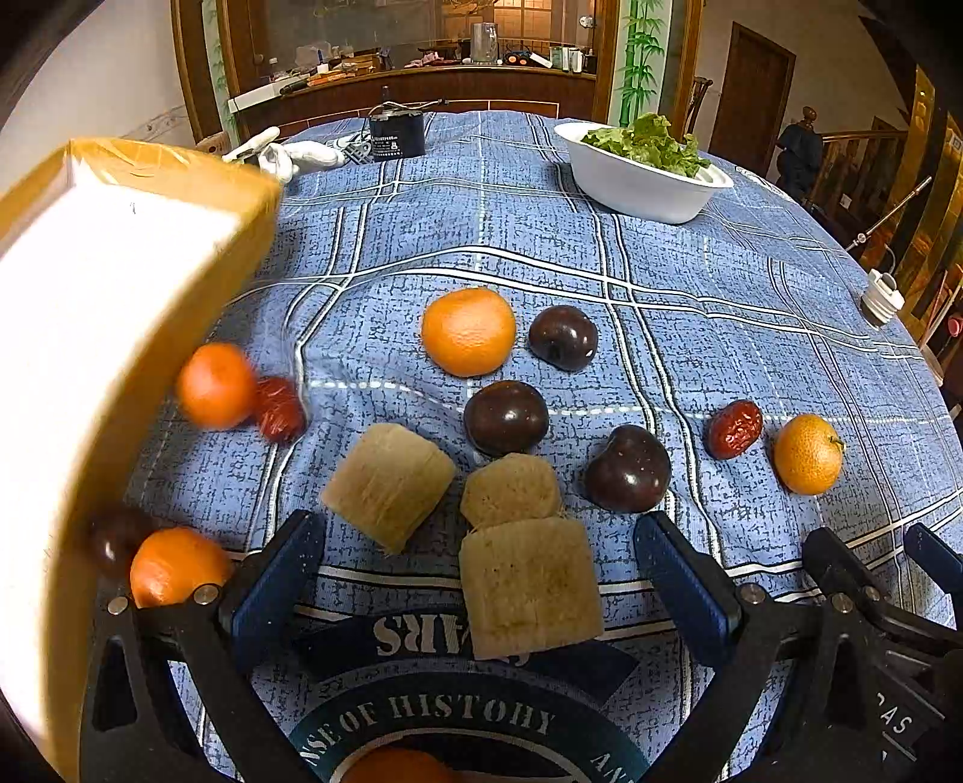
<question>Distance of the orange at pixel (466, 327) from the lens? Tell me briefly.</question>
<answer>The z-distance from the camera to the orange at pixel (466, 327) is 13 cm.</answer>
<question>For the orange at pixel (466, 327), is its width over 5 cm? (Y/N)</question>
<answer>N</answer>
